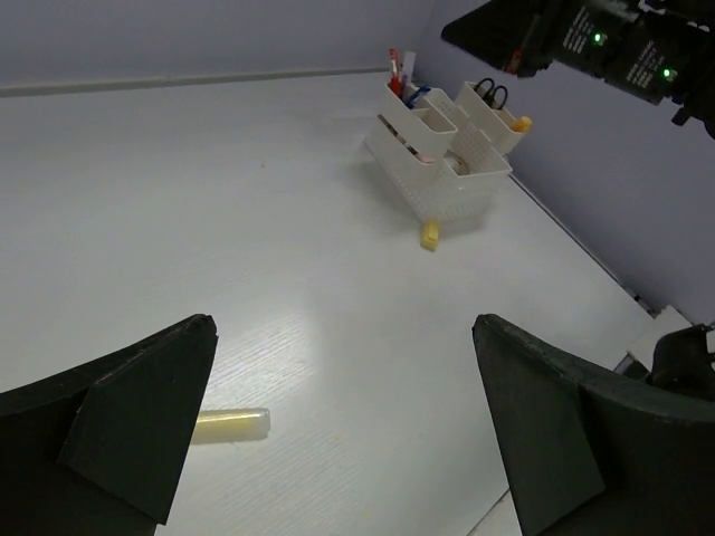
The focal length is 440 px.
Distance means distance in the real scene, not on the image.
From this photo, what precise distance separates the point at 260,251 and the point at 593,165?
61.4 cm

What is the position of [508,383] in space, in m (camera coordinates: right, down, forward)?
(0.040, 0.030, 0.118)

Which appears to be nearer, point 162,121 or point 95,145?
point 95,145

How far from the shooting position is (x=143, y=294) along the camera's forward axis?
1.434 ft

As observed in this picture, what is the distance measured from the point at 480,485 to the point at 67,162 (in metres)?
0.578

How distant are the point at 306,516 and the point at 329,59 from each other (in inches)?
31.58

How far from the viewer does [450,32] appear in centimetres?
42.0

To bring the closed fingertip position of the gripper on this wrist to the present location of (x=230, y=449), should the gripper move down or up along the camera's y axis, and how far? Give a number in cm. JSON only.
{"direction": "down", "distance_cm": 13.7}

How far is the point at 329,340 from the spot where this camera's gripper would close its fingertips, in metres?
0.337

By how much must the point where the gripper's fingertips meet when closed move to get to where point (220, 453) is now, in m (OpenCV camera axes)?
(-0.115, 0.139, 0.225)

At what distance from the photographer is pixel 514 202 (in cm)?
78.6

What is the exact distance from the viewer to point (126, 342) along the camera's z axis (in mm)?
403

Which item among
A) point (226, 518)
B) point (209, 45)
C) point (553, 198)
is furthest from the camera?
point (553, 198)

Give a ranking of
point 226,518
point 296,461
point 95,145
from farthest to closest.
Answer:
point 95,145 → point 296,461 → point 226,518

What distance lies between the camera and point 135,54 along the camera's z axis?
63.2cm

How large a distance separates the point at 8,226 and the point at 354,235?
14.91 inches

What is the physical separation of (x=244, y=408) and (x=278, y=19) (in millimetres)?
639

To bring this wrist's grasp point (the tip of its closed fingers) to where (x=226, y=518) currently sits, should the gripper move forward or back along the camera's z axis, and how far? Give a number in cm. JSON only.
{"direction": "forward", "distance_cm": 19.9}

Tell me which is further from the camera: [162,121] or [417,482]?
[162,121]

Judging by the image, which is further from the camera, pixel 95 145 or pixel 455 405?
pixel 95 145

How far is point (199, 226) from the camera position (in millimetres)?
511

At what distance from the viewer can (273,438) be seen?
0.399 metres

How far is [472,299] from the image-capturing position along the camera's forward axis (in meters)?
0.598

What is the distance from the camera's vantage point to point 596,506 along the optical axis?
0.075m

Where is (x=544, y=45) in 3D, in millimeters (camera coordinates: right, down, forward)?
(158, -196, 371)

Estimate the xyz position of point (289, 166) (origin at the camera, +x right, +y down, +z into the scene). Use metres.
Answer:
(-0.102, -0.154, 0.628)

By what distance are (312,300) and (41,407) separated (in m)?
0.432
